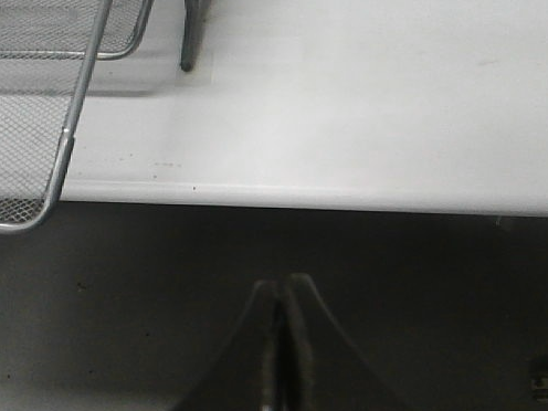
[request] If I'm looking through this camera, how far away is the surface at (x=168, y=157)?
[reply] 41.4 cm
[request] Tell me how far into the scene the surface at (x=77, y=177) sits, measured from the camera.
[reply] 41.3 cm
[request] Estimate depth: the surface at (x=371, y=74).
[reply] 43.6 cm
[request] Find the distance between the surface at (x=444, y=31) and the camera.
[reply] 45.0 cm
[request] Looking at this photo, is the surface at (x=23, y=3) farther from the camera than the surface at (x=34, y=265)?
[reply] Nope
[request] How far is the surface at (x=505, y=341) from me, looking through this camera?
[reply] 91.8 cm
